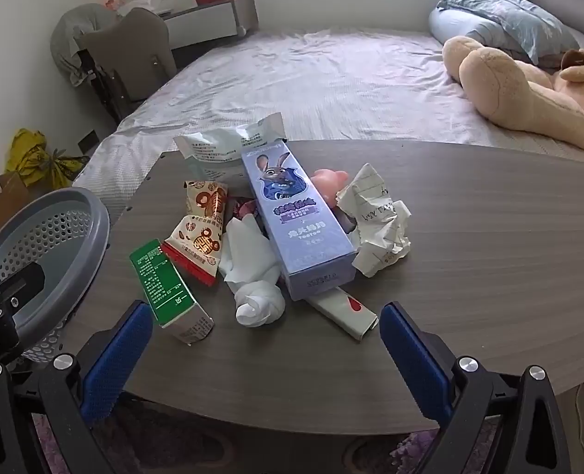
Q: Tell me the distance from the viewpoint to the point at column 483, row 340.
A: 16.4 cm
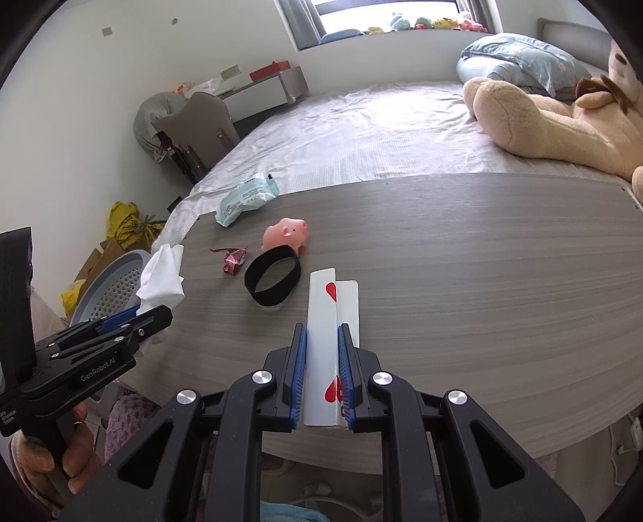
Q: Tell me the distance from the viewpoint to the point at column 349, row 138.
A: 67.5 cm
